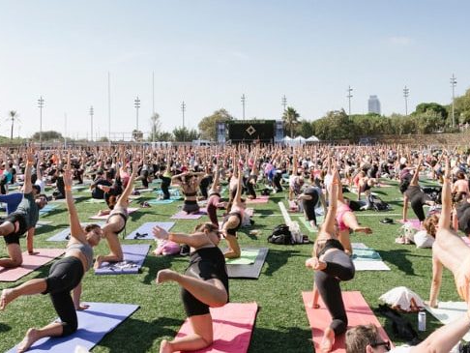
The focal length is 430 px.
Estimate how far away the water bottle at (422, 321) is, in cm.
550.0
